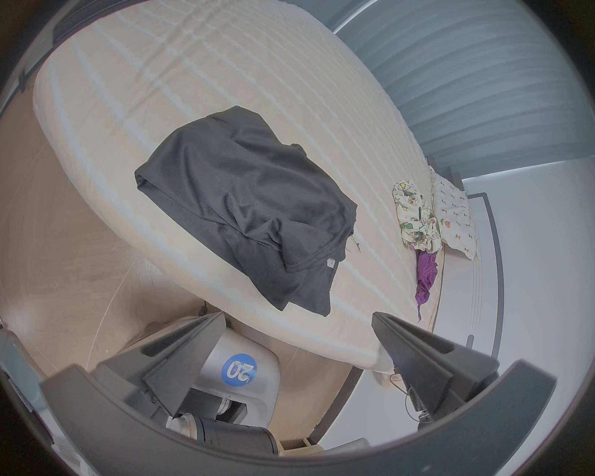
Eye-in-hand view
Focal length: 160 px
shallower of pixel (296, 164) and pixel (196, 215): pixel (196, 215)
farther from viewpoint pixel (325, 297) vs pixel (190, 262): pixel (325, 297)
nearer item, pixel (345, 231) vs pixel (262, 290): pixel (262, 290)
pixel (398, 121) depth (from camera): 73.3 cm
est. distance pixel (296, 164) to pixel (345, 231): 13.6 cm
